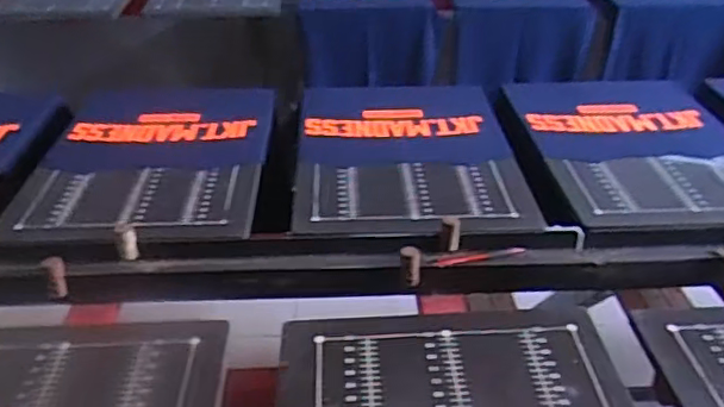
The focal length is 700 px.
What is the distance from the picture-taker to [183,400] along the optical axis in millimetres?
780

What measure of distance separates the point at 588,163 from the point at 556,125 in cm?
15.0

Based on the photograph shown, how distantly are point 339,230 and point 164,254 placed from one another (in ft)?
0.835

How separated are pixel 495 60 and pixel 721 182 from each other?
2.748ft

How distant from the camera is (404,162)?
124.4cm

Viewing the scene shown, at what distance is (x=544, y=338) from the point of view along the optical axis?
0.851 meters

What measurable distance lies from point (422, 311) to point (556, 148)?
1.625ft

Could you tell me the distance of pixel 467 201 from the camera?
3.721 feet

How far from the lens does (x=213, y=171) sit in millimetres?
1209

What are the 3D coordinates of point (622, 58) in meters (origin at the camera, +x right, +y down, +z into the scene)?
(0.729, -0.405, 1.961)

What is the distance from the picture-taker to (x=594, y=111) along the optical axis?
1.413 metres

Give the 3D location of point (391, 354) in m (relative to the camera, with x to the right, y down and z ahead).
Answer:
(0.035, 0.181, 0.840)

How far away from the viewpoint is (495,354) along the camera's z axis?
0.837 metres

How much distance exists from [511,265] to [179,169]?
0.601 metres

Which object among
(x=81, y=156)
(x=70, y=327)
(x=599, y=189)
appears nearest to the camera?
(x=70, y=327)

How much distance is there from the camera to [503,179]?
3.899 ft

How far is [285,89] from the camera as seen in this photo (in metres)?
2.020

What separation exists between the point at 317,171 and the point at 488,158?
307 millimetres

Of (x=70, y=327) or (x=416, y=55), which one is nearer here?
(x=70, y=327)

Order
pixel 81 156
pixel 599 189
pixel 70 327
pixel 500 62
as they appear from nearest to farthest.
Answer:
pixel 70 327 → pixel 599 189 → pixel 81 156 → pixel 500 62

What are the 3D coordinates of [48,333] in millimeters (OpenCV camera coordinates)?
(-399, 166, 891)

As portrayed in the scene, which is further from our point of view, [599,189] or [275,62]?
[275,62]

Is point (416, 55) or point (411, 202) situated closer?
point (411, 202)
